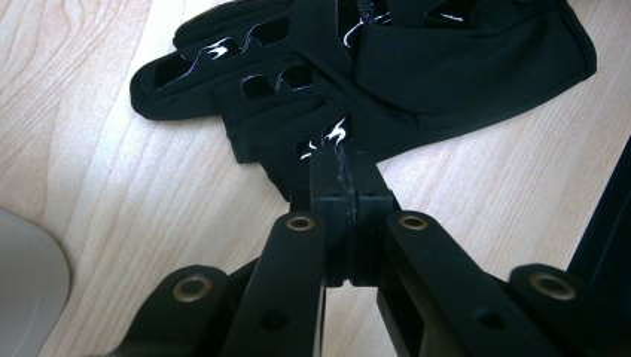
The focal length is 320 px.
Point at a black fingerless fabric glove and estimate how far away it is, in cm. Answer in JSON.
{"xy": [390, 75], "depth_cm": 15.0}
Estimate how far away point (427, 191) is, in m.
0.164
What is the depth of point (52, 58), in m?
0.150
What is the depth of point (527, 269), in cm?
6.1
